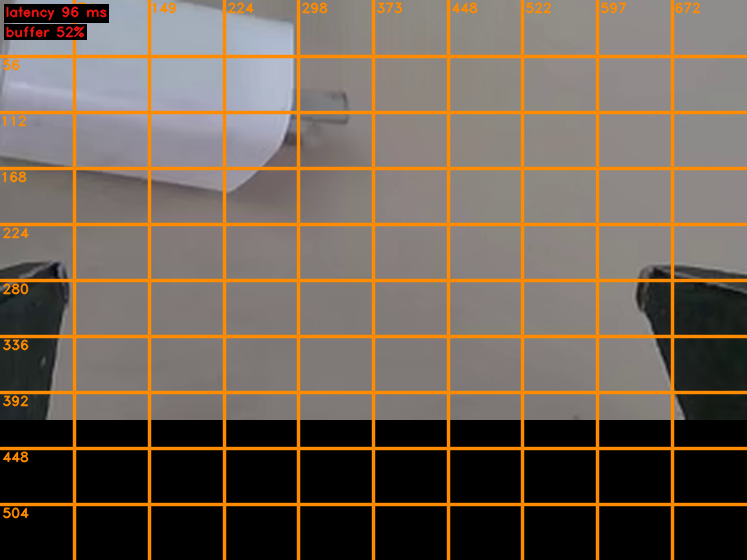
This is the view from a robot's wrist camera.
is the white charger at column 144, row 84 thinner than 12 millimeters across Nope
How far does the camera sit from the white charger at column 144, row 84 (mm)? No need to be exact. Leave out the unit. 142
